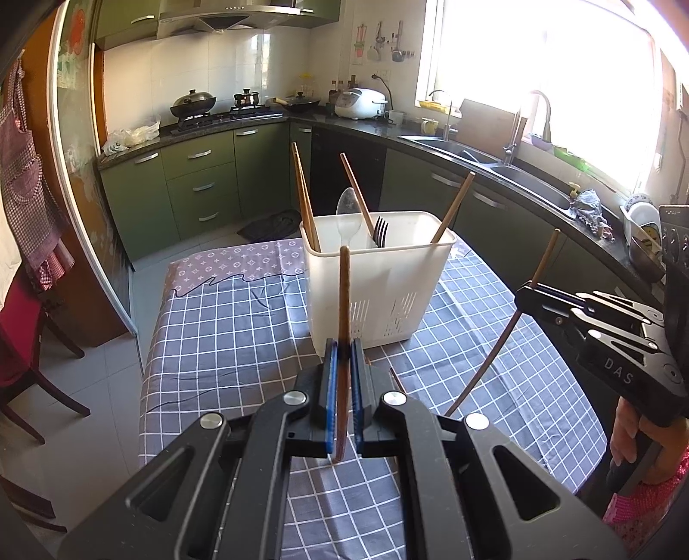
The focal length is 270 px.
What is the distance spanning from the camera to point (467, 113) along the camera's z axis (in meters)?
1.128

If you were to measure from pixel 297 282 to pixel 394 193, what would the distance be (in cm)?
87.5

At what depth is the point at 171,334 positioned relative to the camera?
1.036ft

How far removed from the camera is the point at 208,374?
0.281 meters

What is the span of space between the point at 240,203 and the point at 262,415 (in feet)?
6.181

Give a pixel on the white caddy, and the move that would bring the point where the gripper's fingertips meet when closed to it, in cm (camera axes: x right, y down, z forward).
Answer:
(379, 276), offset (3.4, -4.0, 10.8)

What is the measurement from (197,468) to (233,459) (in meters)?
0.018

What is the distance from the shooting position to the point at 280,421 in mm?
68

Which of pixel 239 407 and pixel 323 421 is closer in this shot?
pixel 323 421

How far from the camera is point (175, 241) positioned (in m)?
1.540

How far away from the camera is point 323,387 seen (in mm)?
86

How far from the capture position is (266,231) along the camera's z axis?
182.4 centimetres

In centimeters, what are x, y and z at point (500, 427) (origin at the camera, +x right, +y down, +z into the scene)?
(19.3, 17.6, 24.5)

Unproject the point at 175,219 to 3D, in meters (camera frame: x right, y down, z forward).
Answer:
(-1.087, -0.410, 1.453)

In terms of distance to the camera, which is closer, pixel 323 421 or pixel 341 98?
pixel 323 421

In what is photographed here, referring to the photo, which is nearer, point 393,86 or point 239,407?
point 239,407

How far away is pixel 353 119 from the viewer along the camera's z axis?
4.696 ft

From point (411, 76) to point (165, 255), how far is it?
202.7 cm
